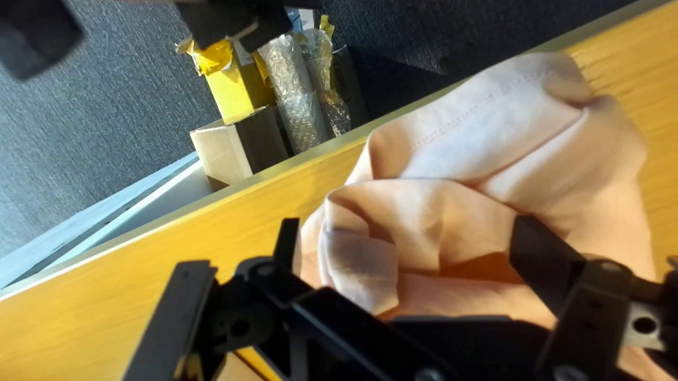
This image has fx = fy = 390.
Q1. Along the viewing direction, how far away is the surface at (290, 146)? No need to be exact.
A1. 69 centimetres

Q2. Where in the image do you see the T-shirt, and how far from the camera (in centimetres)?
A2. (529, 158), 14 centimetres

